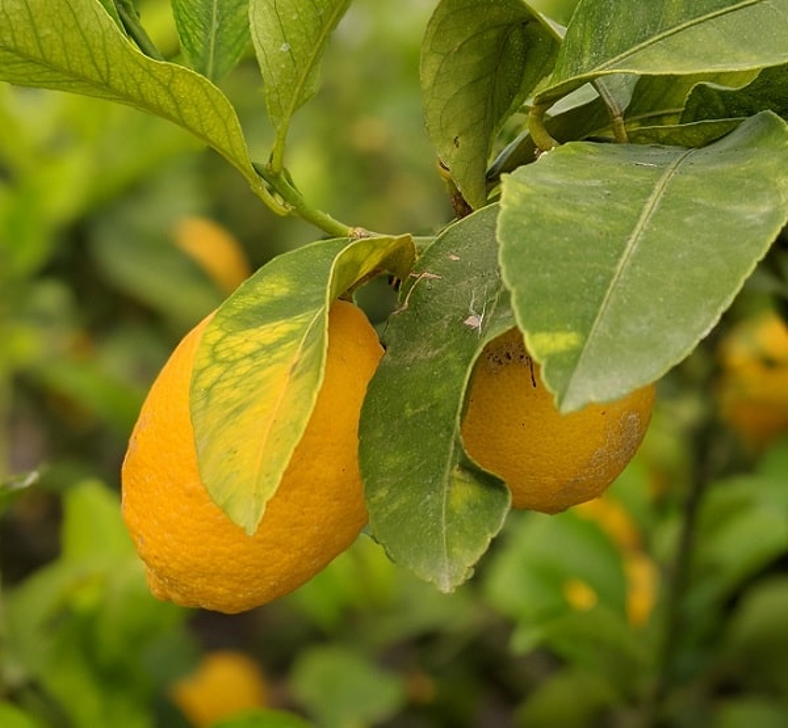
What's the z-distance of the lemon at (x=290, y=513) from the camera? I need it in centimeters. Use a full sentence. The camera is separated from the lemon at (x=290, y=513) by 47.3 cm.
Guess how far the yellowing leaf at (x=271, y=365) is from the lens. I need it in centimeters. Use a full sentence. The depth of the yellowing leaf at (x=271, y=365) is 44.6 cm.
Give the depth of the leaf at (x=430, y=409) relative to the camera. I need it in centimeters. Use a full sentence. Looking through the camera, the leaf at (x=430, y=409) is about 45.8 cm away.
